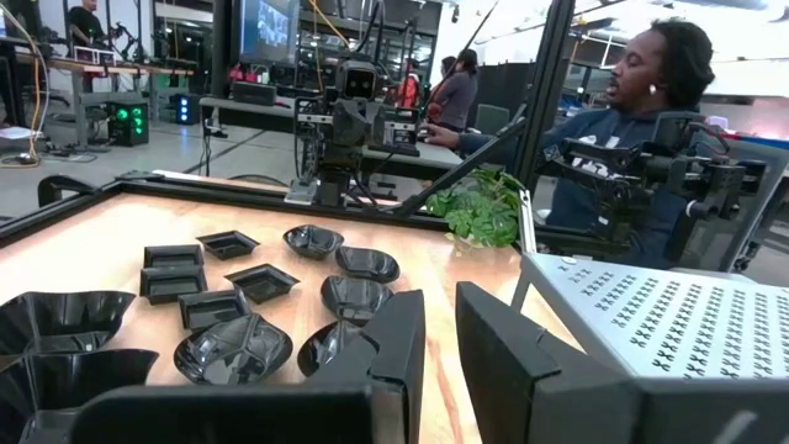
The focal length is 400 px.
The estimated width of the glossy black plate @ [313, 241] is 8 cm.
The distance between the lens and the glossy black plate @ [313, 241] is 59 cm.
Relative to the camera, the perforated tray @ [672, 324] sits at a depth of 21 cm.
